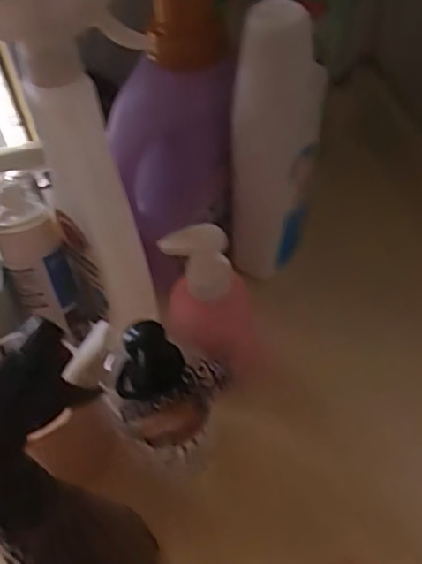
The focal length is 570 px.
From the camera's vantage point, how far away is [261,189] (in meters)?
0.446

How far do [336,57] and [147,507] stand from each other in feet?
1.472

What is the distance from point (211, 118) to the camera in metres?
0.421

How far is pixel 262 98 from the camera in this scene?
388 millimetres

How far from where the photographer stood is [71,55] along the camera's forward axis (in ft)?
1.089

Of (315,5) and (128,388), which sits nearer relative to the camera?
(128,388)

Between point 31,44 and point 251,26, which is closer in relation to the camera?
point 31,44

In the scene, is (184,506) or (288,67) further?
(184,506)

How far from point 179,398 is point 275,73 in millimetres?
215

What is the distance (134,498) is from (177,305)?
139mm

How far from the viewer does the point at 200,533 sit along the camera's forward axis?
40.5 centimetres

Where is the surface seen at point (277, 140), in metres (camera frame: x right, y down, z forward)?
(0.048, -0.101, 0.409)

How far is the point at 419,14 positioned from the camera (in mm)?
644

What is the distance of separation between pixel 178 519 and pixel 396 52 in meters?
0.576

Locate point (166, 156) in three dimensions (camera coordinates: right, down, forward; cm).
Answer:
(-3.3, -9.5, 43.9)

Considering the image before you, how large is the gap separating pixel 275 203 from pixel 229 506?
231mm

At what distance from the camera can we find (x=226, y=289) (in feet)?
1.309

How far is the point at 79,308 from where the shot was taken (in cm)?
45.8

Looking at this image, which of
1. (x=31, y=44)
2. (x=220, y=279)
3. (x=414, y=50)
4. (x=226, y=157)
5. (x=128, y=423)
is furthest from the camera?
(x=414, y=50)

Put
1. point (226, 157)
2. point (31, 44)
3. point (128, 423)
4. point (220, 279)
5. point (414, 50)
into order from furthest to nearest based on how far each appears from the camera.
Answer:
point (414, 50)
point (226, 157)
point (220, 279)
point (128, 423)
point (31, 44)

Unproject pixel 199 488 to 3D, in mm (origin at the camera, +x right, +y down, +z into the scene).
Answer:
(-8, 149, 416)

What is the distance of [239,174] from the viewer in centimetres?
44.4

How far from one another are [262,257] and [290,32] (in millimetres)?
206
